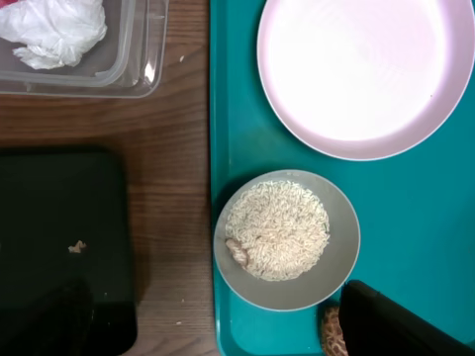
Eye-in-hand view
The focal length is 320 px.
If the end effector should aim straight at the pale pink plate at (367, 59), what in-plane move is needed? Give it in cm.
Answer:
right: 13.4 and up: 4.2
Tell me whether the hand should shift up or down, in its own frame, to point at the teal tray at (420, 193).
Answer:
down
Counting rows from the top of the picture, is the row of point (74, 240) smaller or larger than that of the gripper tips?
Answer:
smaller
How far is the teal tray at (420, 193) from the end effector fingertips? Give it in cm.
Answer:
29.1
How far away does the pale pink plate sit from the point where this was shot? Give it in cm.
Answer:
28.5
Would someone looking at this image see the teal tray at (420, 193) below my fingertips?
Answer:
no
